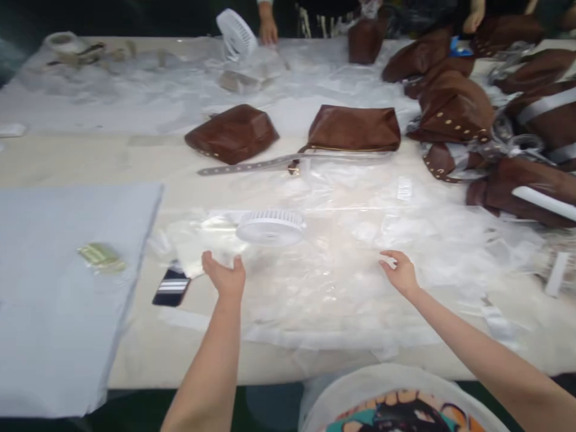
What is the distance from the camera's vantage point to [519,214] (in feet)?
1.368

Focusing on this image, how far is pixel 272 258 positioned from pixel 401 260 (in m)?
0.374

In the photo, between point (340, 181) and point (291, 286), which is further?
point (340, 181)

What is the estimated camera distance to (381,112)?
0.601m

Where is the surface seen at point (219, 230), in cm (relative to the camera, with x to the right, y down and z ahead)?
(-20.3, 6.2, 65.5)

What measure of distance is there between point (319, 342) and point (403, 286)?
29.1cm

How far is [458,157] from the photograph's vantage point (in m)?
0.543

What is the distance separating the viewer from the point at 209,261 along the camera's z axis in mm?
512

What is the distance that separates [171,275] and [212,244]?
0.519 ft

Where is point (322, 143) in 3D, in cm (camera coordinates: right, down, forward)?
(13.0, -35.7, 69.0)

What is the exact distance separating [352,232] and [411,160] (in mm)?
436

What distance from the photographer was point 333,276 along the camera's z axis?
1.776ft

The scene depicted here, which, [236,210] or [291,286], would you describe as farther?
[236,210]

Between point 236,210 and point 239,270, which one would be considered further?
point 236,210

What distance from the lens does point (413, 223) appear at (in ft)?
1.788

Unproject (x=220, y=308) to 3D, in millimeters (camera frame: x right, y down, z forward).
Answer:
(-127, 243, 412)

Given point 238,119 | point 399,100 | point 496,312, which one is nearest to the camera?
point 496,312

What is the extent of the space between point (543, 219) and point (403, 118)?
0.689 m

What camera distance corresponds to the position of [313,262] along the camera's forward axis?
1.884 ft

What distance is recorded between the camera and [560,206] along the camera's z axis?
0.322 m

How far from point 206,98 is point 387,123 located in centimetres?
81.6

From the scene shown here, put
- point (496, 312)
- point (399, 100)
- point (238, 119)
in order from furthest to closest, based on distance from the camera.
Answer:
1. point (399, 100)
2. point (238, 119)
3. point (496, 312)

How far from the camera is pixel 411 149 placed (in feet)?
2.107
